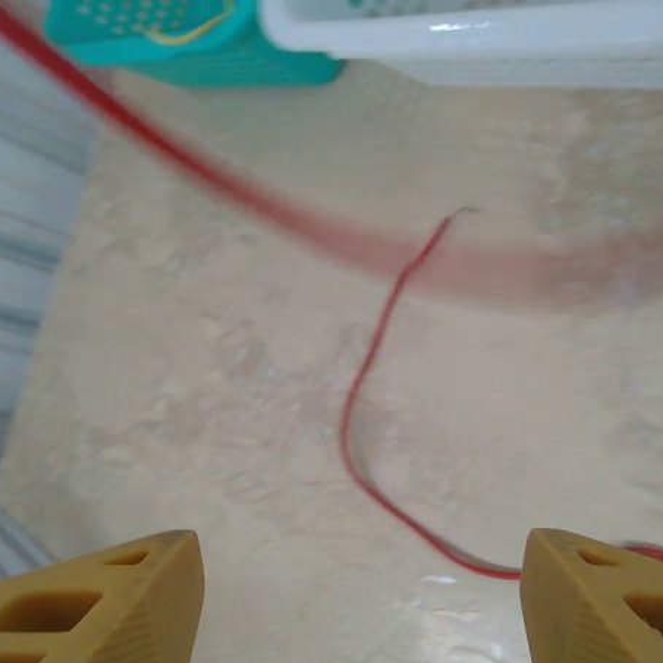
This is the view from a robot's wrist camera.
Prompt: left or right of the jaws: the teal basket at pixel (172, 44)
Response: That's left.

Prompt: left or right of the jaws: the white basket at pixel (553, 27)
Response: That's right.

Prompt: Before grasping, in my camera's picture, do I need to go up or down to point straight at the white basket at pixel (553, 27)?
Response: I'd say up.

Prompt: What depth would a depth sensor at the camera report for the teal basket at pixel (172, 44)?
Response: It's 32.1 cm away.

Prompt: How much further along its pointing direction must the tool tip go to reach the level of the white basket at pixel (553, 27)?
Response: Estimated 15.2 cm.

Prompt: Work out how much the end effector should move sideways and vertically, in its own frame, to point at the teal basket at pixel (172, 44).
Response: The gripper should go 10.9 cm left and 8.0 cm up.

